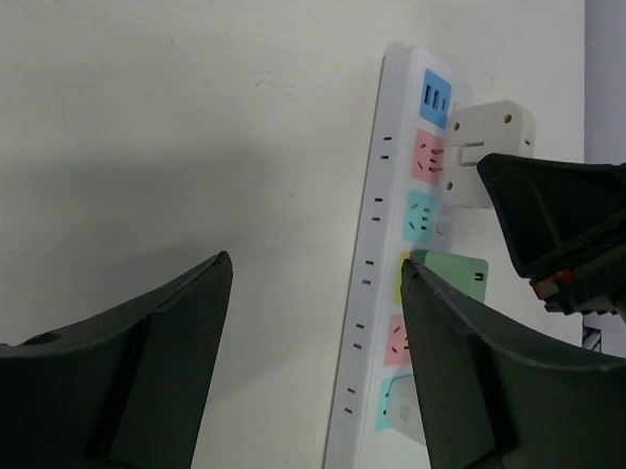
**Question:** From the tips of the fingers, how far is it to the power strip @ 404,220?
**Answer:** 13.5 cm

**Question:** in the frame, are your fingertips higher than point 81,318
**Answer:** yes

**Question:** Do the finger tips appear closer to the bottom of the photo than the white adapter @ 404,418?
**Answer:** no

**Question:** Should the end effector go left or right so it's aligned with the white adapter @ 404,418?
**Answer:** right

